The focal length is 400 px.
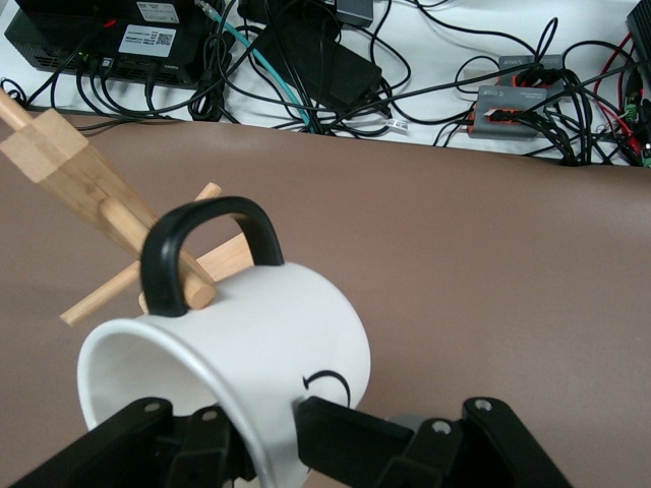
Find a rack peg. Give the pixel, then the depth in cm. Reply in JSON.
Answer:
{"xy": [123, 218], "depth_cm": 16.6}

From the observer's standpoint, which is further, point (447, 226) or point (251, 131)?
point (251, 131)

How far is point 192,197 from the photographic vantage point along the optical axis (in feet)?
1.706

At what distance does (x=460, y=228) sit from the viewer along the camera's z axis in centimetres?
51.4

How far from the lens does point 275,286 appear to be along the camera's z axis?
161mm

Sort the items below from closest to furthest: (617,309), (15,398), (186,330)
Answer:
(186,330) → (15,398) → (617,309)

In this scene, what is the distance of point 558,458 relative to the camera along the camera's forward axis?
1.391ft

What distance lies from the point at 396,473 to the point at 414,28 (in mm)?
695

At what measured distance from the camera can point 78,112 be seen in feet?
1.846

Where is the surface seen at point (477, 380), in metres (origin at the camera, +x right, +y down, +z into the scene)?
(0.171, 0.152, 0.450)

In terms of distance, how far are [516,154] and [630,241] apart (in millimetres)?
186

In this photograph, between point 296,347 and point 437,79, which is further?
point 437,79

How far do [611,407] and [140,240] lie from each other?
52.0 centimetres

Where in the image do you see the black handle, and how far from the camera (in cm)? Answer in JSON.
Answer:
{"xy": [160, 261], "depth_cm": 12.5}

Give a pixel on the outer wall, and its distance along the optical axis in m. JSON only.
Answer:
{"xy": [315, 341], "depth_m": 0.152}

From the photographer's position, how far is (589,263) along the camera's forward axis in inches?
19.67

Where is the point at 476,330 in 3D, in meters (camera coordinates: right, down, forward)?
(0.176, 0.099, 0.469)

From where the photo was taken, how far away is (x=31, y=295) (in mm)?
472

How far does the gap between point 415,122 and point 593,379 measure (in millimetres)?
402

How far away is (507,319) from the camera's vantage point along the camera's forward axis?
474mm
